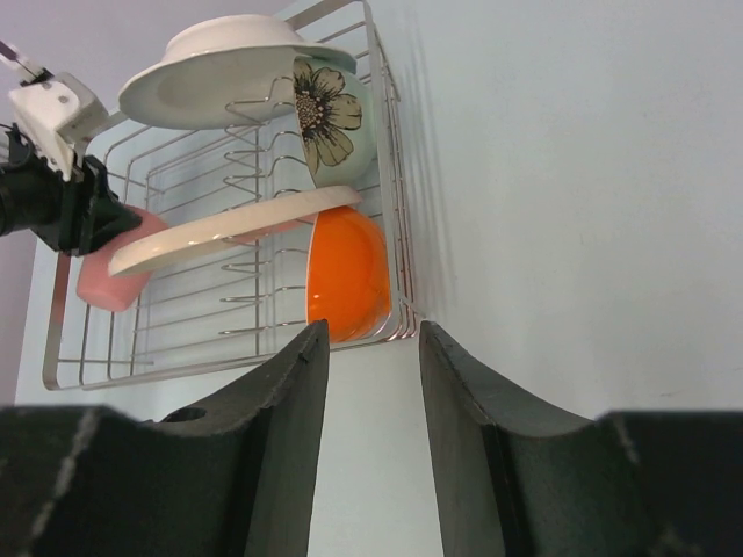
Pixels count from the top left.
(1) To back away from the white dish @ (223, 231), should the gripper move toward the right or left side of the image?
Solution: right
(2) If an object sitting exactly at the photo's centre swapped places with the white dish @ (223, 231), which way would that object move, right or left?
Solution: left
